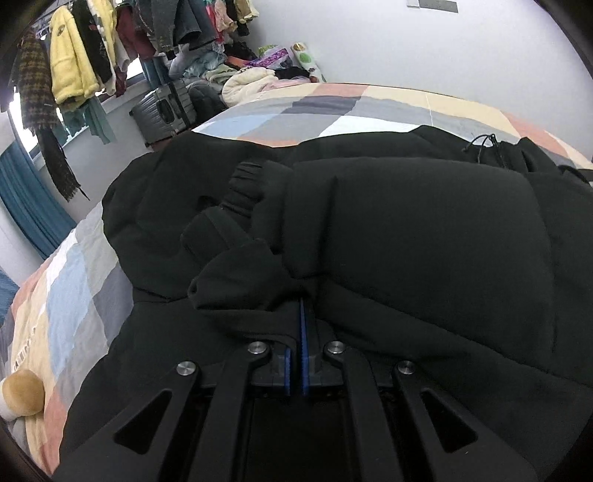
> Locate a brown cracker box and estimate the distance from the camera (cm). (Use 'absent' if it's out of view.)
absent
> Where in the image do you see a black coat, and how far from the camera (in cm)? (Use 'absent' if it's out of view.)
column 426, row 230, 9 cm
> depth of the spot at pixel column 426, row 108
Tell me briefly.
Close to 41 cm.
